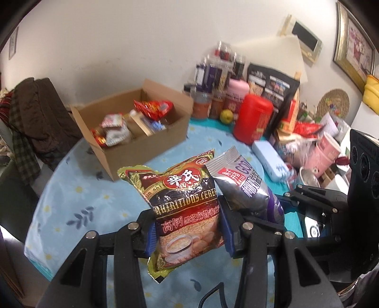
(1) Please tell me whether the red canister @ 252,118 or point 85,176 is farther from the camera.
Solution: The red canister @ 252,118.
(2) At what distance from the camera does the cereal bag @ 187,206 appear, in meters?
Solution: Around 0.088 m.
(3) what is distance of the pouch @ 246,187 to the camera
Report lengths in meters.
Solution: Around 0.098 m.
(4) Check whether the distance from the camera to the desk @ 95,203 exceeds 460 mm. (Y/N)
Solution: N.
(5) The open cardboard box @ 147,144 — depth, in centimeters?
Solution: Around 28.7 cm.
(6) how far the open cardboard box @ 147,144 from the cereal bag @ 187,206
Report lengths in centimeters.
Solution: Around 22.4 cm.
